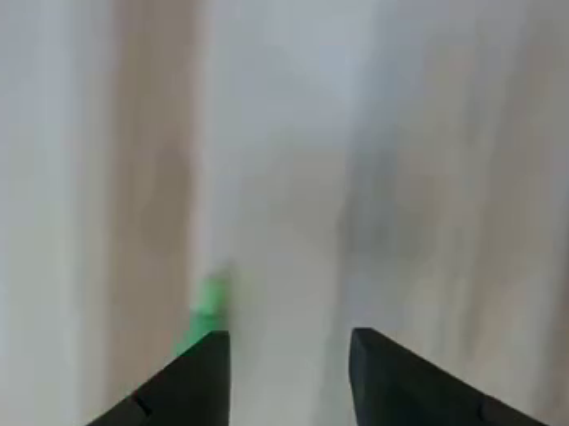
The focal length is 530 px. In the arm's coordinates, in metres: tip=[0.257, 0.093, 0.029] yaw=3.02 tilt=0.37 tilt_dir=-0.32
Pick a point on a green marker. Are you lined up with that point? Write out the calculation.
Green marker: at (205, 310)
Where the gripper would land: (334, 295)
Gap right in the picture ≈ -0.040 m
Gap up in the picture ≈ -0.010 m
Picture right, in the arm's axes = (cos(yaw), sin(yaw)) = (cos(3.02), sin(3.02)) = (-0.993, 0.121)
Picture up, in the arm's axes = (-sin(yaw), cos(yaw)) = (-0.121, -0.993)
Move = gap right × picture right + gap up × picture up = -0.040 × (-0.993, 0.121) + (-0.010) × (-0.121, -0.993) = (0.041, 0.005) m
Target = tip + move = (0.257, 0.093) + (0.041, 0.005) = (0.298, 0.098) m
Distance to move = √(0.041² + 0.005²) = 0.041 m
Lined up (within 0.02 m)? 0.041 ≥ 0.02, so no
